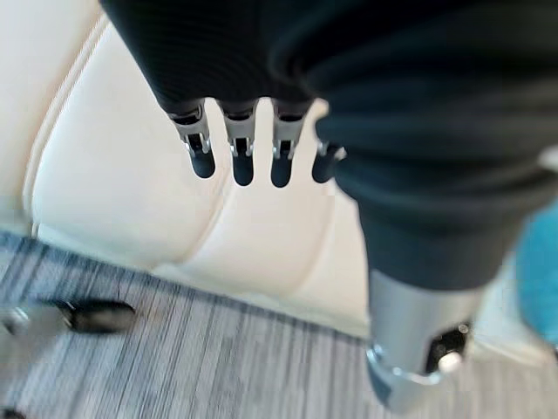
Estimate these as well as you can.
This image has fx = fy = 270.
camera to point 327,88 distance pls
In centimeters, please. 6.2 centimeters
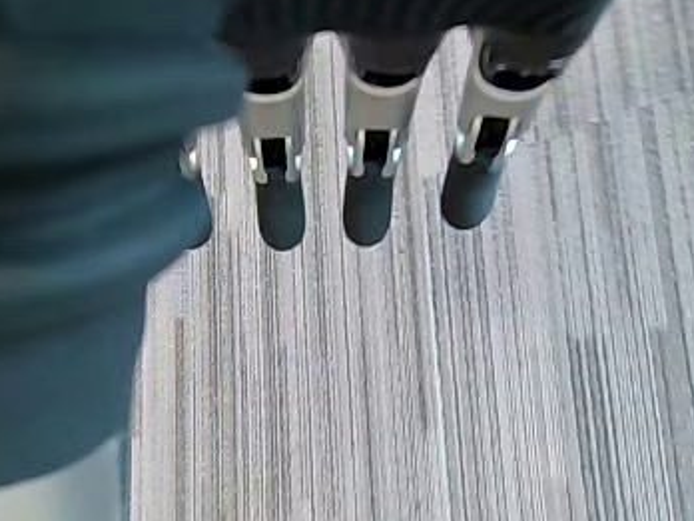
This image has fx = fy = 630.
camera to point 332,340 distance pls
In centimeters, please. 81.7 centimeters
